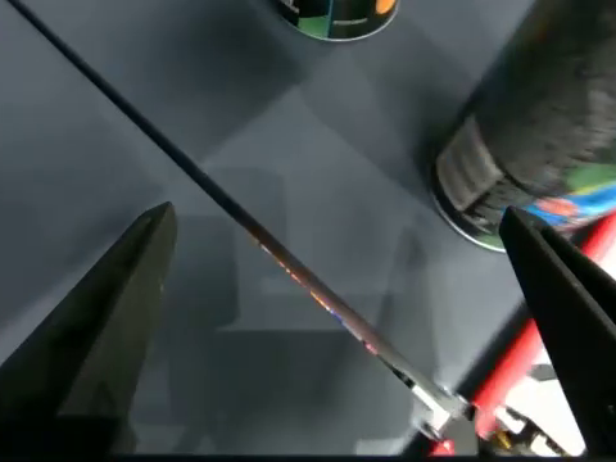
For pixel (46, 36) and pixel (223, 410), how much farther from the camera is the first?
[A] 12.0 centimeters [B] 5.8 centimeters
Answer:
[B]
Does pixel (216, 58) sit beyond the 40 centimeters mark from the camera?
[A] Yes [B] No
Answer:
[B]
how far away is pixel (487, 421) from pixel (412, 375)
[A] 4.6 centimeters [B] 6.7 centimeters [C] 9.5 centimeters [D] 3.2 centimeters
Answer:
[D]
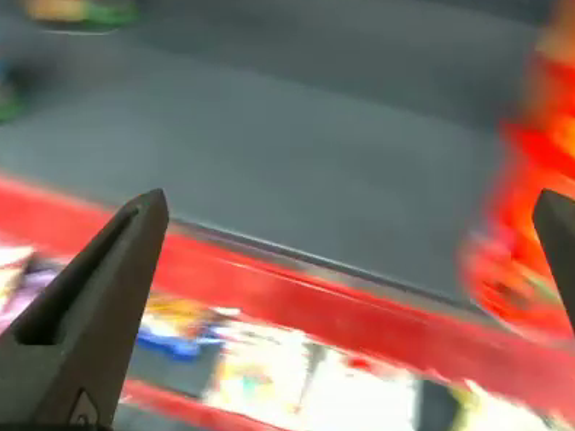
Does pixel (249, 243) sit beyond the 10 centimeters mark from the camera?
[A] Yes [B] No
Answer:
[A]
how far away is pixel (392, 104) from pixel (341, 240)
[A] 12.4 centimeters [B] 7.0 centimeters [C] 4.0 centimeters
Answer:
[A]
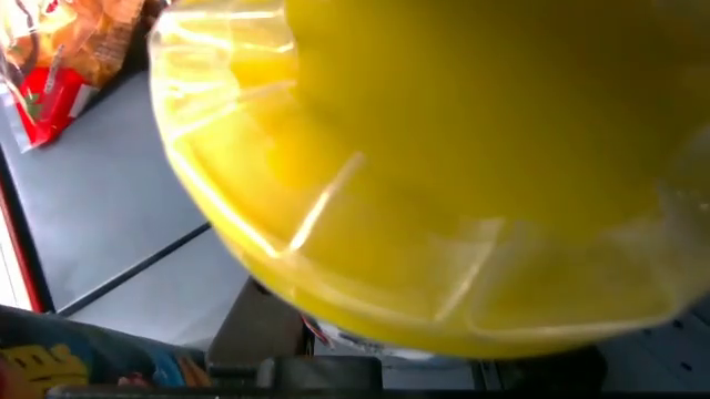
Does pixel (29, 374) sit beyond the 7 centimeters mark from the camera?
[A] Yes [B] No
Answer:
[A]
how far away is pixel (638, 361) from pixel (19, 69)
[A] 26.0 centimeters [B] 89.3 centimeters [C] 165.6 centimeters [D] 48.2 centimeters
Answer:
[D]
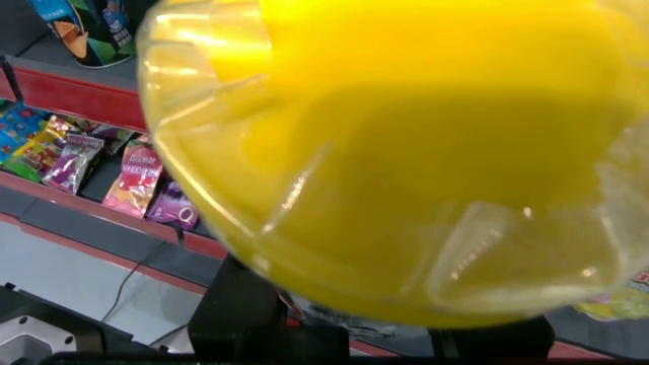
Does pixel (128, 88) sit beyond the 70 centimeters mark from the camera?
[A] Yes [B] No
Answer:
[B]
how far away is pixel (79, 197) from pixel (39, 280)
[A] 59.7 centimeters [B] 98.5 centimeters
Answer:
[A]
